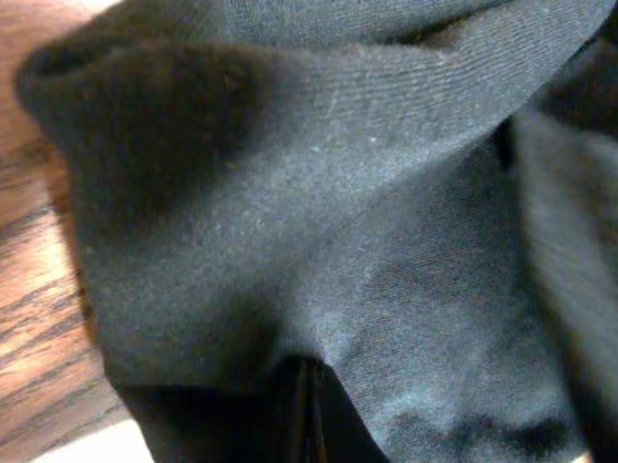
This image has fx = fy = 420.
Q: Am I right that pixel x=57, y=279 is closer to the camera than pixel x=449, y=340, or not?
a) Yes
b) No
A: a
Q: Am I right that pixel x=457, y=441 is closer to the camera than pixel x=465, y=165, or not?
a) Yes
b) No
A: b
Q: Compute the depth of pixel x=352, y=98 in camera coordinates.
a) 69 mm
b) 229 mm
c) 126 mm
d) 38 mm
A: a
Q: Measure how far pixel x=298, y=112 and pixel x=457, y=441 are from each other.
a) 191 mm
b) 115 mm
A: b
Q: More than 60 mm between the camera and pixel x=341, y=148?
a) No
b) Yes
A: b
Q: depth of pixel x=298, y=112
a) 33 mm
b) 9 mm
c) 17 mm
d) 66 mm
A: d
Q: Kindly provide the distance between pixel x=352, y=98 and pixel x=341, y=148.
A: 9 mm
